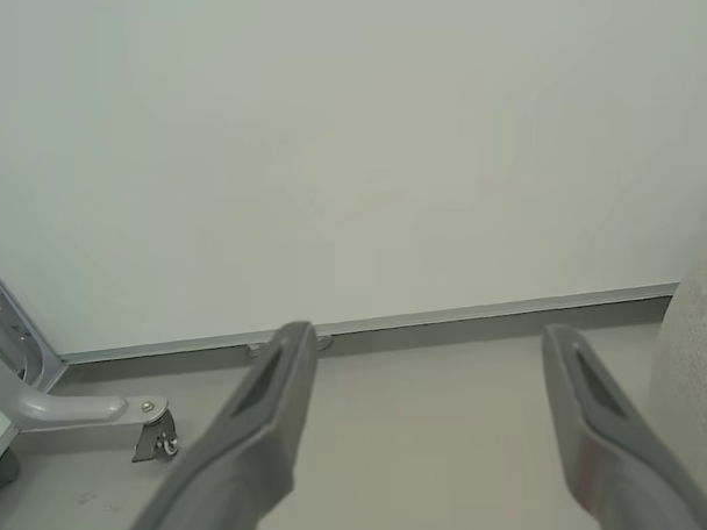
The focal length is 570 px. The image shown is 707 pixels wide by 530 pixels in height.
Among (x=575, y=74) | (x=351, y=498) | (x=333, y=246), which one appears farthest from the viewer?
(x=333, y=246)

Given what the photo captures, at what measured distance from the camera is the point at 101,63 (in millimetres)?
623

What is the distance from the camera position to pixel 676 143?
57.7cm

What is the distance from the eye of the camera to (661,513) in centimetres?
6.5

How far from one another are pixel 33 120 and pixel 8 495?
1.626ft

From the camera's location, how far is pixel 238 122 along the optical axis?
640 millimetres

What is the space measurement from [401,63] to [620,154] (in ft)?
0.825

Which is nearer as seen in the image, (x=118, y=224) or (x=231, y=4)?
(x=231, y=4)

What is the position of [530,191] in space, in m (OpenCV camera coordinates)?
(0.201, -0.083, 0.633)

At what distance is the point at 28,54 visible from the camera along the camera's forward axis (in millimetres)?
629

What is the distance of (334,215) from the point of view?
2.262 feet

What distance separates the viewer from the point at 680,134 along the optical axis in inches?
22.55

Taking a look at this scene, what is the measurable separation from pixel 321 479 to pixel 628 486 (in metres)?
0.645

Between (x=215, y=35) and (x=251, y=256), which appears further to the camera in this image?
(x=251, y=256)

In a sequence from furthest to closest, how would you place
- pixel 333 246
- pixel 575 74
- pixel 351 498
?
pixel 333 246
pixel 351 498
pixel 575 74

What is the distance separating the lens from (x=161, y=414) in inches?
28.94

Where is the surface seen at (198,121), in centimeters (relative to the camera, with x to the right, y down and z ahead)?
(-16.6, -15.5, 64.6)

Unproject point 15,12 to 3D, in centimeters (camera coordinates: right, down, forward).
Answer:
(-33.4, -25.1, 60.3)

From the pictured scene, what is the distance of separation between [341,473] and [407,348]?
219 mm

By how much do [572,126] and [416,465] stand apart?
41.5 cm

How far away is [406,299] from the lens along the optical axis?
2.438ft

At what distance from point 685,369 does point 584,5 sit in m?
0.355

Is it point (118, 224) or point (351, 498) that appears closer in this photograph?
point (351, 498)
